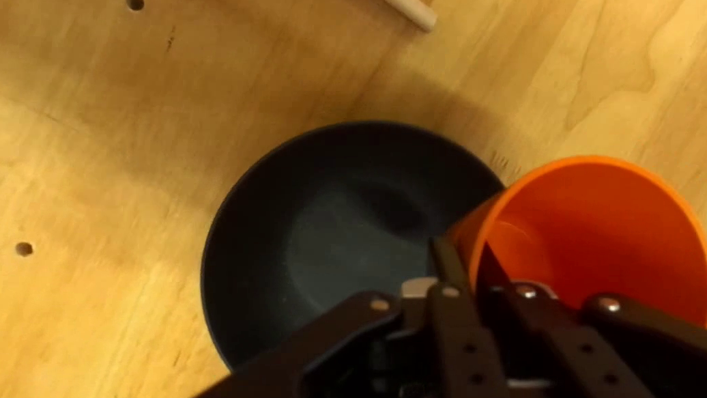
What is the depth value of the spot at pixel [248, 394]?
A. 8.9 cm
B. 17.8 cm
A
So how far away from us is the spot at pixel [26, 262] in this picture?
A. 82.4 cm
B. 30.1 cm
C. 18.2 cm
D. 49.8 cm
B
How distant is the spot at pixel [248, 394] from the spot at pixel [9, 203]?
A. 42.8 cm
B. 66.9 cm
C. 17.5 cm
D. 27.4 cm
D
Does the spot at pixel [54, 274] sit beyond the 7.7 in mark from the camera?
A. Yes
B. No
A
